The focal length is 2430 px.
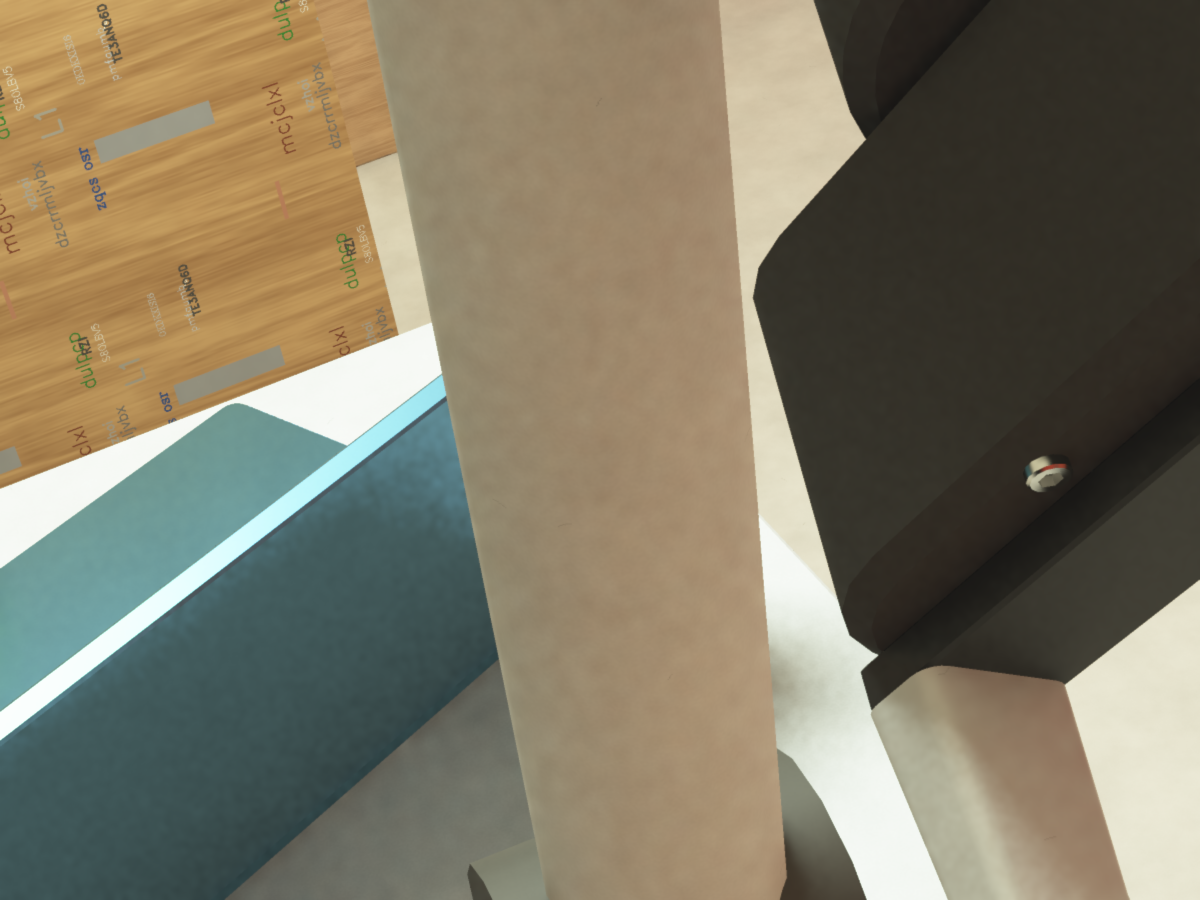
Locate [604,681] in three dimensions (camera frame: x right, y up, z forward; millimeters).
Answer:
(1, -44, 460)

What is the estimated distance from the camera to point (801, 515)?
2.135 m

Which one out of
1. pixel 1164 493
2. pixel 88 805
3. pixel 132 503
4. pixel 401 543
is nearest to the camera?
pixel 1164 493

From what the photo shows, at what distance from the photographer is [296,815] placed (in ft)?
2.649

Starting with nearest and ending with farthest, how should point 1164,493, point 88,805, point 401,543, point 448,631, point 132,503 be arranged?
point 1164,493, point 88,805, point 401,543, point 448,631, point 132,503

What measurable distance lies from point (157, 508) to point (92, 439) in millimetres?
468

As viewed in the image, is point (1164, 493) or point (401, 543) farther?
point (401, 543)

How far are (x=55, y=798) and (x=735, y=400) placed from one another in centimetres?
29.4

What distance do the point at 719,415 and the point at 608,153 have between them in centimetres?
6.8

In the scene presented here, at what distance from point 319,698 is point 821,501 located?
0.502 metres

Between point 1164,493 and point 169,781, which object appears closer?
point 1164,493

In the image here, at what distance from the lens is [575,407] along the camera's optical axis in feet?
1.340

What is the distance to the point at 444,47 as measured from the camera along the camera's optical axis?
0.361 m

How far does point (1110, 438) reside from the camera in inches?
9.69

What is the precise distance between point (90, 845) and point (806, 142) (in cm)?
206.6

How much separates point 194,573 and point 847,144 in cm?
207.4

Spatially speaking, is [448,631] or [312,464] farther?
[312,464]

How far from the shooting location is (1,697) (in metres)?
0.887

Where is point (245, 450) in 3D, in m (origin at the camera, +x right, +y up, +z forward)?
(-0.145, 0.000, 0.991)

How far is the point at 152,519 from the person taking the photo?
962mm

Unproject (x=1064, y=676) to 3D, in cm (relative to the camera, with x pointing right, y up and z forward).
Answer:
(5.3, -2.6, 27.6)

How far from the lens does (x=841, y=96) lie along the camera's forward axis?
107.85 inches

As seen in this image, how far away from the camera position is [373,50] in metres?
2.726
